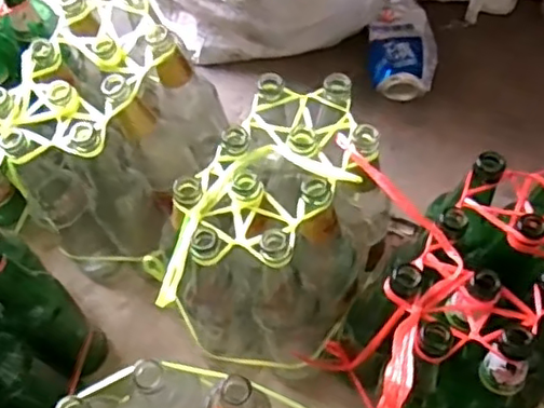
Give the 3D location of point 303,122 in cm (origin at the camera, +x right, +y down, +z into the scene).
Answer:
(3.1, -7.9, 65.3)

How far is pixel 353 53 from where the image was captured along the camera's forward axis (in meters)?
0.955

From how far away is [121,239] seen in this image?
2.439ft

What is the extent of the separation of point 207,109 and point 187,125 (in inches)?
1.29

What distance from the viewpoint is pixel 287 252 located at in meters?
0.580

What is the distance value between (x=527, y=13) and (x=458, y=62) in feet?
0.427

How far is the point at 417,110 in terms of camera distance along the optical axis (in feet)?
3.019

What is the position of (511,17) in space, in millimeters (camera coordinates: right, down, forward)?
(347, -270, 996)

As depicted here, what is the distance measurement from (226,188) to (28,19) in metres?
0.331

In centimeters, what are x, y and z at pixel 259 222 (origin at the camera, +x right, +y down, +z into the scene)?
(-1.2, 1.8, 63.1)

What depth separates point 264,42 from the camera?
34.56 inches

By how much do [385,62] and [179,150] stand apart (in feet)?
1.010

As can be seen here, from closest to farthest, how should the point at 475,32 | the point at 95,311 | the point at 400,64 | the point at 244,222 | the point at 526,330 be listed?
the point at 526,330, the point at 244,222, the point at 95,311, the point at 400,64, the point at 475,32

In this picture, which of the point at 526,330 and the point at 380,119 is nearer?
the point at 526,330

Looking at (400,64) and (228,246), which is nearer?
(228,246)

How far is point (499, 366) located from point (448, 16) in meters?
0.609

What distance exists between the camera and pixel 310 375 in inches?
30.53

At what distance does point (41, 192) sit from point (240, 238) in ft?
0.908

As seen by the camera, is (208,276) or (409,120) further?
(409,120)

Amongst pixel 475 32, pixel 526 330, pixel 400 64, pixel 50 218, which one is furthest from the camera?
pixel 475 32

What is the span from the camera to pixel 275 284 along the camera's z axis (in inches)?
26.22

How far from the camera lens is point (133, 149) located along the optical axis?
0.746m

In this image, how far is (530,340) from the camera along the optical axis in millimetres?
540
